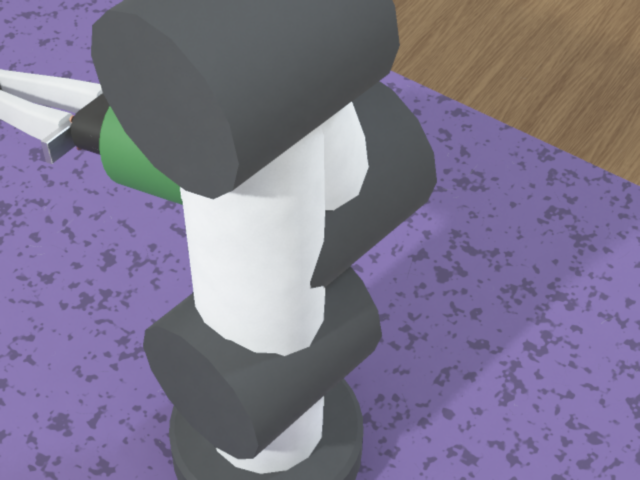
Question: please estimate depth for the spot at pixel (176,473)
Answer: 88 cm

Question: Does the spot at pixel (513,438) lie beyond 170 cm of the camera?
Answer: no

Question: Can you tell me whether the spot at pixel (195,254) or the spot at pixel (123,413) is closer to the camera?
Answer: the spot at pixel (195,254)

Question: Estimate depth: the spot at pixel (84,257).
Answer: 101 cm

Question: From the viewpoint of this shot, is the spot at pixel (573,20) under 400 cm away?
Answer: yes

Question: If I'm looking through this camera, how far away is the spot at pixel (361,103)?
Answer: 74 cm

